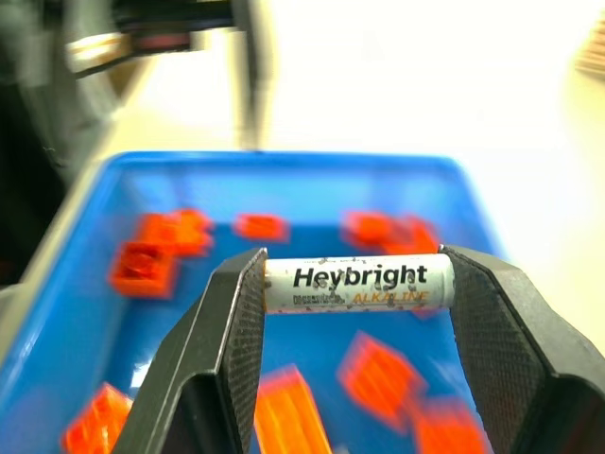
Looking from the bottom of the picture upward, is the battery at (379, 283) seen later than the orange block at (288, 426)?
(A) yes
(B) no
(A)
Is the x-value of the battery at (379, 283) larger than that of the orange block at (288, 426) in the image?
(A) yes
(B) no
(A)
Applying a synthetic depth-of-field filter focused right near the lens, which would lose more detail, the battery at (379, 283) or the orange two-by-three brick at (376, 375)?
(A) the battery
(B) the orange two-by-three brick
(B)
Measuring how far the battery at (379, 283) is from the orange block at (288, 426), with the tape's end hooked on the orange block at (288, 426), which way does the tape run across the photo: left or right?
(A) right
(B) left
(A)
